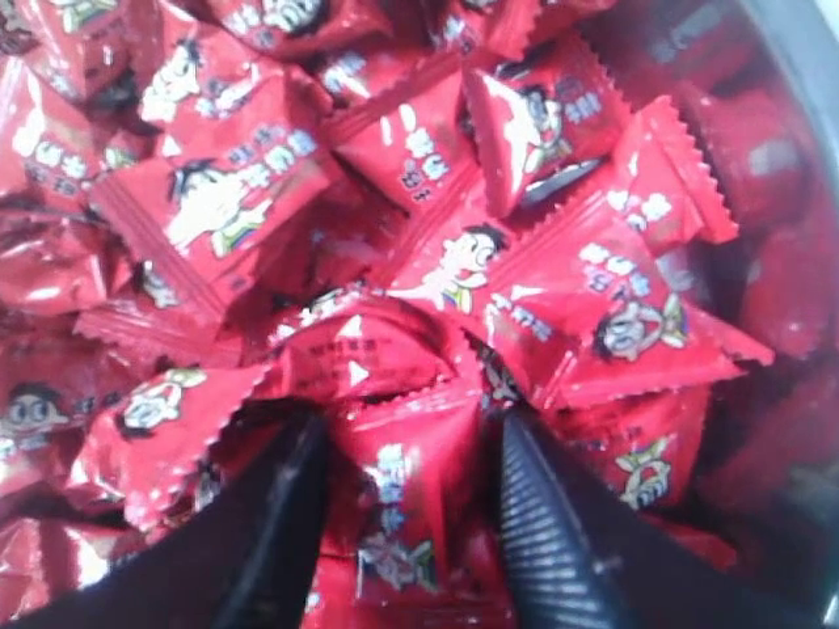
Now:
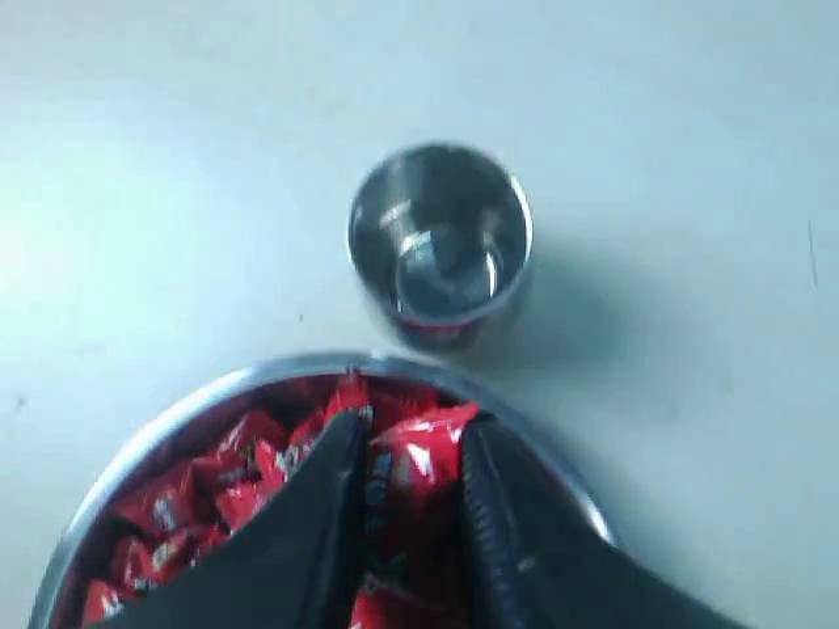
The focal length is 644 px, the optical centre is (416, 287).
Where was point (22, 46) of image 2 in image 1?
out of view
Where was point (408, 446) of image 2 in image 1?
moved
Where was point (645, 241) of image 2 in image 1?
out of view
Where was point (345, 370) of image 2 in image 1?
out of view
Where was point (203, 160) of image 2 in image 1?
out of view
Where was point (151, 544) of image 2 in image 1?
out of view
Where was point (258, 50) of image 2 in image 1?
out of view
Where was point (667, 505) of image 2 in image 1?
out of view
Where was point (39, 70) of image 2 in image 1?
out of view
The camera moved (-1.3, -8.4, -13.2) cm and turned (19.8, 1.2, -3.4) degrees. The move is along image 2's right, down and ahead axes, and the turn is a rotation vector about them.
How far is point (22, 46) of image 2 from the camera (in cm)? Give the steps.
Match in image 1: out of view, so can't triangulate
Depth ≈ 35.6 cm
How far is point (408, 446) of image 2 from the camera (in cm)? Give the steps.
Match in image 1: it moved, so can't triangulate
Depth ≈ 10.5 cm
